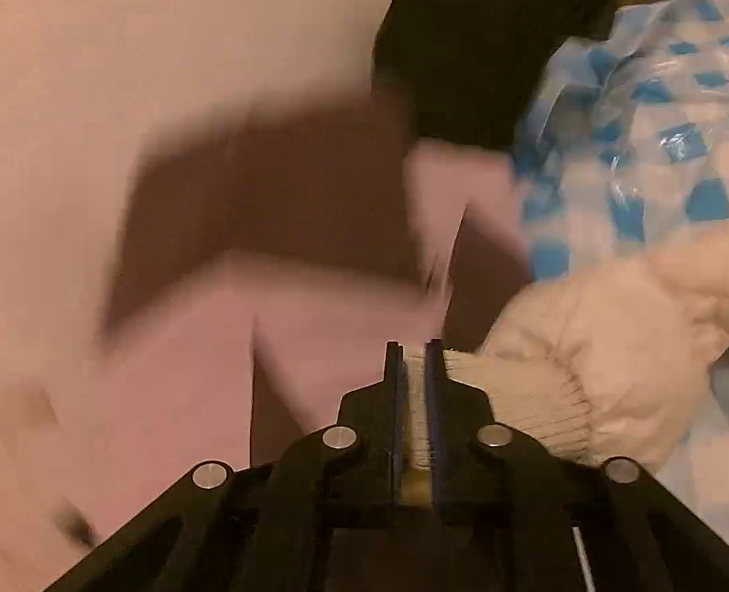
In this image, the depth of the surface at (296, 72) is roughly 50.3 cm.
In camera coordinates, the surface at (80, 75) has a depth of 30.4 cm.
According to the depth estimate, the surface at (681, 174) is 36.3 cm from the camera.
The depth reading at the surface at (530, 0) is 57.0 cm.
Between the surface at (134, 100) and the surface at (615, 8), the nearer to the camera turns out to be the surface at (134, 100).
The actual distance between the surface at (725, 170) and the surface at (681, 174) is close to 5.8 cm.
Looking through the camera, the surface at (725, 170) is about 32.6 cm away.
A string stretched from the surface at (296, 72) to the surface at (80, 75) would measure 29.2 cm.
